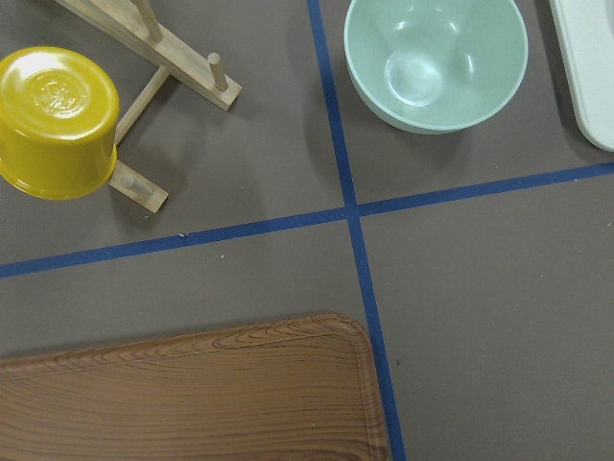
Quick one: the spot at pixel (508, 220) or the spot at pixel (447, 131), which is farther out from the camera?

spot at pixel (508, 220)

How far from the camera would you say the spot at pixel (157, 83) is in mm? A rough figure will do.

356

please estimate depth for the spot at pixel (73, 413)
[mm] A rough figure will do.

321

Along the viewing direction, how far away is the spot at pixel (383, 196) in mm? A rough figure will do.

364

